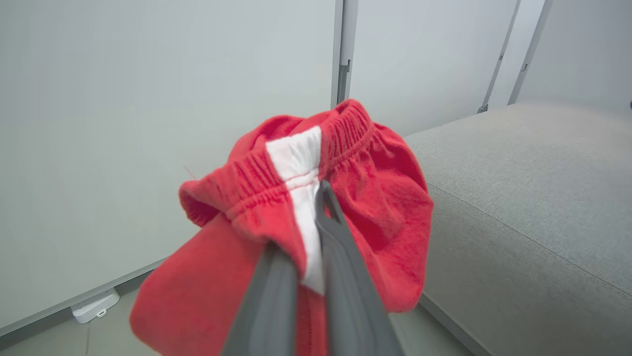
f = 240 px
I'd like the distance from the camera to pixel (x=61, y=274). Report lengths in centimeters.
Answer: 49.4 centimeters
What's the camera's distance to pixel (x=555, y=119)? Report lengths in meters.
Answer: 0.665 meters
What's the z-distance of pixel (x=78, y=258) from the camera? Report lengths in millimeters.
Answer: 504 millimeters
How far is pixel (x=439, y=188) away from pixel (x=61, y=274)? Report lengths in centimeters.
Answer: 80.8 centimeters
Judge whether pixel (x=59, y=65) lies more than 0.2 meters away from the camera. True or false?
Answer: true
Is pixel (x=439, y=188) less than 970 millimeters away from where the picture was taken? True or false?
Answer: true
